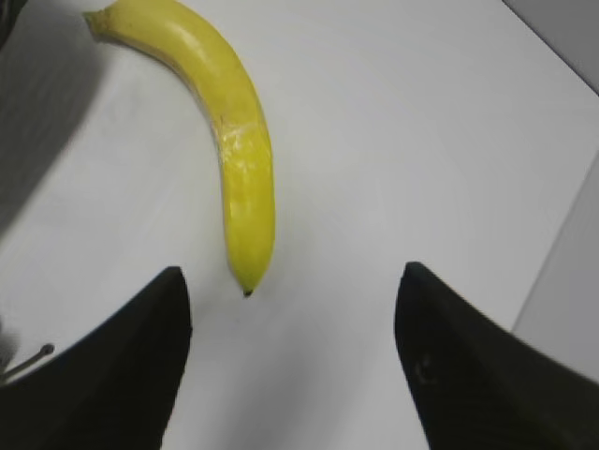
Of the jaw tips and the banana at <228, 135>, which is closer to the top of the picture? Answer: The banana at <228, 135> is nearer the top of the picture than the jaw tips.
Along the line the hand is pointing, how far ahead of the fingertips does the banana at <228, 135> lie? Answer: Something like 168 millimetres.
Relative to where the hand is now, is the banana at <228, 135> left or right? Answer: I'd say left.
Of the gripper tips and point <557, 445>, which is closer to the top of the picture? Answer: The gripper tips are nearer the top of the picture than point <557, 445>.
